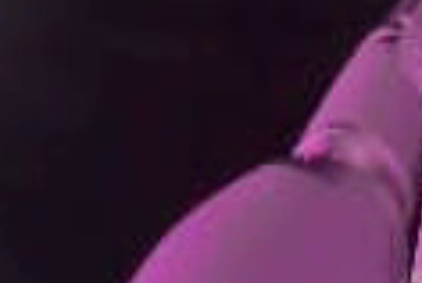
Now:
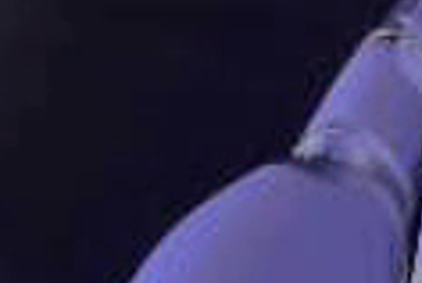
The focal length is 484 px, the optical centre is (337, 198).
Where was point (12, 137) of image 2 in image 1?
[26, 137]
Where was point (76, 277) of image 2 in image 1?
[89, 278]
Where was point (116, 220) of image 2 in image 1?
[129, 221]
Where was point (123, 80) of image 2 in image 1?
[137, 80]
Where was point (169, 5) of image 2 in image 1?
[184, 5]
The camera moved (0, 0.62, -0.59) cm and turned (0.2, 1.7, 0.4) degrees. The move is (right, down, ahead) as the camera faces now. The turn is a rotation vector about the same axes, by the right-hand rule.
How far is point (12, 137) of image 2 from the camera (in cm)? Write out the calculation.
In image 1: (26, 137)
Lens distortion: too large to triangulate
Depth ≈ 82.8 cm
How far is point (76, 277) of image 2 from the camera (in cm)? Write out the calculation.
In image 1: (89, 278)
Lens distortion: too large to triangulate
Depth ≈ 69.9 cm
